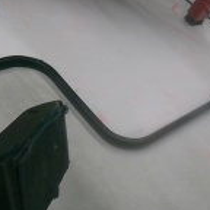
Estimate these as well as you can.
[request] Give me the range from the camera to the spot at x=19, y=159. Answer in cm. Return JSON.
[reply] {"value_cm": 7.0}
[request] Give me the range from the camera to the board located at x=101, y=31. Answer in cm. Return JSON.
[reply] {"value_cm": 22.1}
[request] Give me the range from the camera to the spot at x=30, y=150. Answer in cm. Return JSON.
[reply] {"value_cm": 7.4}
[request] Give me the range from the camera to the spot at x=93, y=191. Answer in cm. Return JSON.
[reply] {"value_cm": 14.3}
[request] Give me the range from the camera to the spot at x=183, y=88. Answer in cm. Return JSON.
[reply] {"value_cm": 19.8}
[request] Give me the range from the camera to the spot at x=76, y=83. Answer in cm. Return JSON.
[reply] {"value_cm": 18.2}
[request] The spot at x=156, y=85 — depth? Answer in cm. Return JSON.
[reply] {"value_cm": 19.5}
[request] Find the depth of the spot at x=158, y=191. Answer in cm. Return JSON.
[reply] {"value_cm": 14.9}
